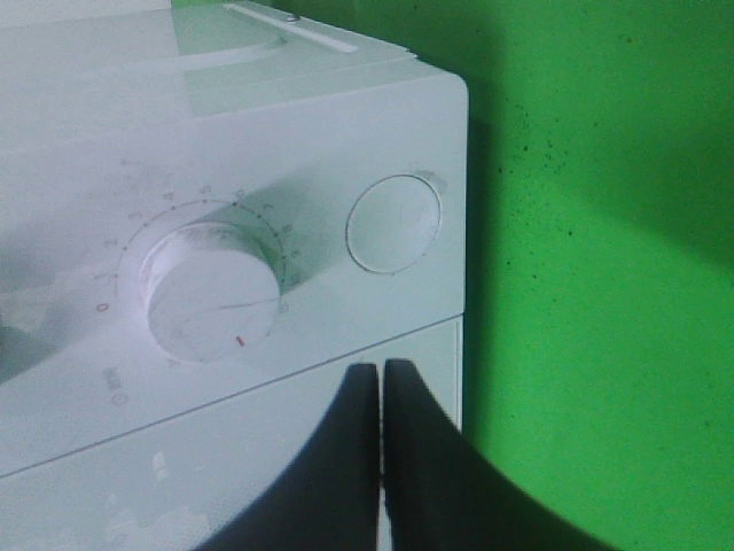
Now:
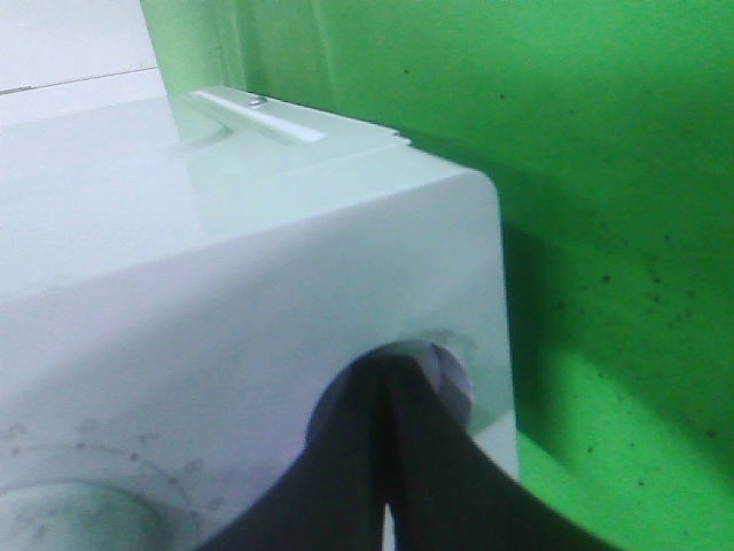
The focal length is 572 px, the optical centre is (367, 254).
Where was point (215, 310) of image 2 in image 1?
[309, 138]
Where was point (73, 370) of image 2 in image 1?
[237, 161]
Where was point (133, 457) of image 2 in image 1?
[258, 216]
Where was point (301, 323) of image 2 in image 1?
[352, 153]
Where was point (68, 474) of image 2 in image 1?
[226, 220]
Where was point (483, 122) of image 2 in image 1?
[464, 47]
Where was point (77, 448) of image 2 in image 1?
[233, 205]
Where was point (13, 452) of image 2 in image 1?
[203, 201]
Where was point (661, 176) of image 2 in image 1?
[556, 85]
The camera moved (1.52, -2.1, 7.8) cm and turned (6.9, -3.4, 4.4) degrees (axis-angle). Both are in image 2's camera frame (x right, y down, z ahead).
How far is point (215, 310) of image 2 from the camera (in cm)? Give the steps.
Match in image 1: (309, 138)
Lens distortion: small
Without the rotation = (309, 138) rotated by (-6.9, 3.4, -4.4) degrees = (338, 212)
Parallax in x = 338 − 215 = 123 px
Pixels from centre = 338 − 367 = -29 px
Depth = (focal length × move right − pixels from centre × move ahead) / parallax = (572 × 1.52 − (-29) × 7.8) / 123 = (869.44 − (-226.2)) / 123 = 1095.64 / 123 = 8.9 cm
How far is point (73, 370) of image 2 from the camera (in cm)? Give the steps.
Match in image 1: (237, 161)
Lens distortion: small
Without the rotation = (237, 161) rotated by (-6.9, 3.4, -4.4) degrees = (270, 240)
Parallax in x = 270 − 73 = 197 px
Pixels from centre = 270 − 367 = -97 px
Depth = (focal length × move right − pixels from centre × move ahead) / parallax = (572 × 1.52 − (-97) × 7.8) / 197 = (869.44 − (-756.6)) / 197 = 1626.04 / 197 = 8.3 cm
